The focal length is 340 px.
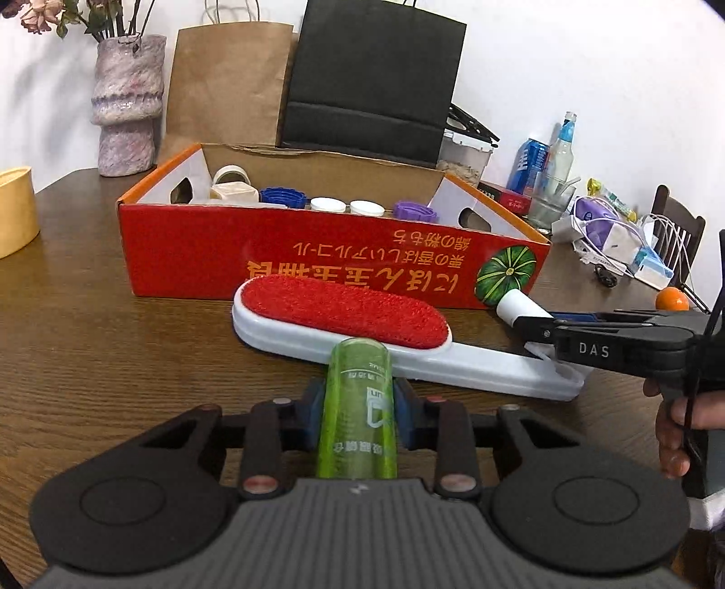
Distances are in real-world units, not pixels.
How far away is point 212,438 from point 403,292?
0.624 ft

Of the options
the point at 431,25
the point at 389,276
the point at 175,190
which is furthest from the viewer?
the point at 431,25

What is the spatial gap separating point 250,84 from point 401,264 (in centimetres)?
42.6

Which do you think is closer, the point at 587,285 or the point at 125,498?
the point at 125,498

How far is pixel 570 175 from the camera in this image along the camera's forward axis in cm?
69.0

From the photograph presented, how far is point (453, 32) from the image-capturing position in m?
0.40

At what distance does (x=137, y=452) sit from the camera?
61 millimetres

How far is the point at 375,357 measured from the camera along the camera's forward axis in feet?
0.49

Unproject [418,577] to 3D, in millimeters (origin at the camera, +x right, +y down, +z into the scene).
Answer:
(8, 40, 37)

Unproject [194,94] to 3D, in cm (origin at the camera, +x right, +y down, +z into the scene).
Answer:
(-27.5, -34.2, 43.0)

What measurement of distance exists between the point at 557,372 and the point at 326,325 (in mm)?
154

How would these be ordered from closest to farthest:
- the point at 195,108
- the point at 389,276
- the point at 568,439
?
1. the point at 568,439
2. the point at 389,276
3. the point at 195,108

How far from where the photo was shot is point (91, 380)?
14.2 centimetres

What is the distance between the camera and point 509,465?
75 millimetres

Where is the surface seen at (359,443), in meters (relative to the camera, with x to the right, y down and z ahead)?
(-0.001, 0.050, 0.114)

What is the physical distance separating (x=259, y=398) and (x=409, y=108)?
48.3 centimetres

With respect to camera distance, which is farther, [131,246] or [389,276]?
[389,276]

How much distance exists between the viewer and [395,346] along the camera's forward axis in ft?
0.60

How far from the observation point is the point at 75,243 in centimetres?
24.6

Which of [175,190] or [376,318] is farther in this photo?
[175,190]

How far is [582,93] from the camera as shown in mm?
567

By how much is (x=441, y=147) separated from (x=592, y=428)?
1.574ft

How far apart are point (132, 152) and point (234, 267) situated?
0.43 meters
